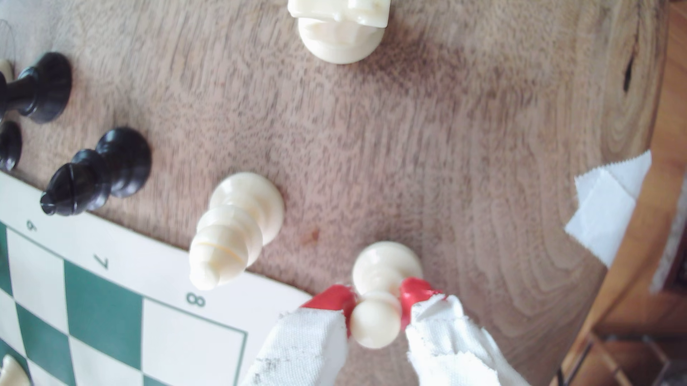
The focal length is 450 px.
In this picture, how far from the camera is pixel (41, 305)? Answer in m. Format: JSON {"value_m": 0.127}
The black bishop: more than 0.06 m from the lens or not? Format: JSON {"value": true}
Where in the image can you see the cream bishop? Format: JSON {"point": [234, 229]}
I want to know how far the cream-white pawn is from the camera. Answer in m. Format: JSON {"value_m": 0.107}
